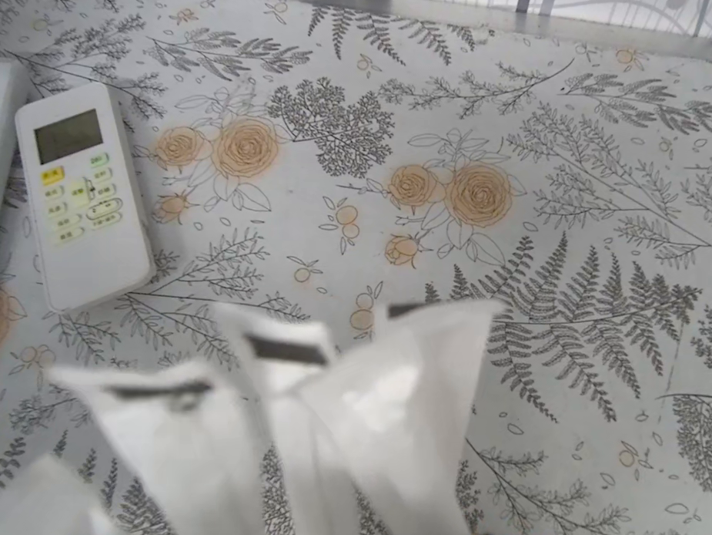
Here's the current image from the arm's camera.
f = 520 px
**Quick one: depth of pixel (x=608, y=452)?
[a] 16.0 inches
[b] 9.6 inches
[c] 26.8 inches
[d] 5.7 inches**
b

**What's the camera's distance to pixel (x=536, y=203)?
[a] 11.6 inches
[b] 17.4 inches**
a

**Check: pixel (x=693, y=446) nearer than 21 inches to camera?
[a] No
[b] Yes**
b

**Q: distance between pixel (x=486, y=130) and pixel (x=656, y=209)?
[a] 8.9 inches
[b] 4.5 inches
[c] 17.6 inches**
b

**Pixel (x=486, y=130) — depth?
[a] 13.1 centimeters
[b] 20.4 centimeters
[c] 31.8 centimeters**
c

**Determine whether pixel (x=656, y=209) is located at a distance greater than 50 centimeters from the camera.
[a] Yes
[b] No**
b

